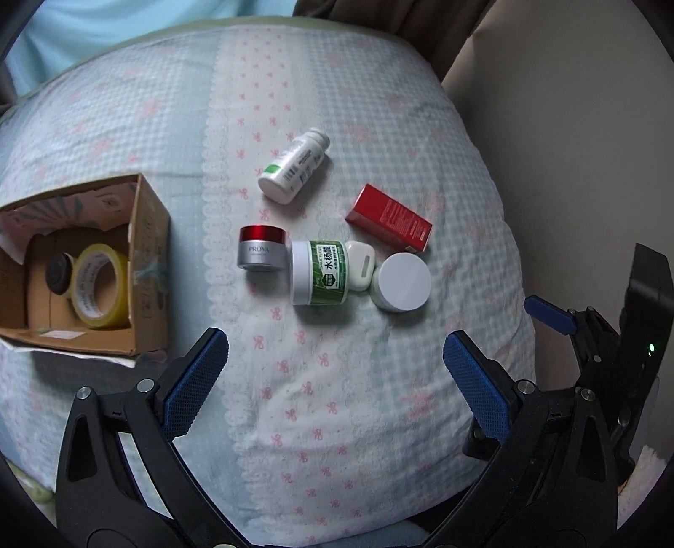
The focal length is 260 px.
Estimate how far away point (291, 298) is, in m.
0.254
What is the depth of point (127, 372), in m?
0.208
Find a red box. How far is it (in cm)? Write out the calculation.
Position in the image: (389, 218)
Edge pixels: (355, 201), (427, 243)
Apparent span = √((427 - 355)² + (243 - 201)²) = 83 px
Physical span ≈ 10.2 cm
Distance from the camera = focal length × physical span / apparent span = 260 × 10.2 / 83 = 32.0 cm
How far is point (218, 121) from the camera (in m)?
0.311
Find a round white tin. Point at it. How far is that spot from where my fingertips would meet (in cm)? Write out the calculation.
Where the fingertips would meet: pixel (336, 326), depth ≈ 13.1 cm
Round white tin: pixel (403, 281), depth ≈ 28.5 cm
Forward = object depth - fingertip depth = 28.5 - 13.1 = 15.4 cm
Right of the fingertips ≈ 7.5 cm
Down from the fingertips ≈ -0.8 cm
Straight-line distance = √(forward² + right² + down²) = √(15.4² + 7.5² + (-0.8)²) = 17.1 cm
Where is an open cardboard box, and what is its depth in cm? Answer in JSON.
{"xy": [145, 270], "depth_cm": 19.4}
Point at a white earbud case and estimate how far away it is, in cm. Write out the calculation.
Position in the image: (360, 264)
Edge pixels: (359, 242), (363, 291)
Apparent span = √((363 - 359)² + (291 - 242)²) = 49 px
Physical span ≈ 5.7 cm
Distance from the camera = focal length × physical span / apparent span = 260 × 5.7 / 49 = 30.2 cm
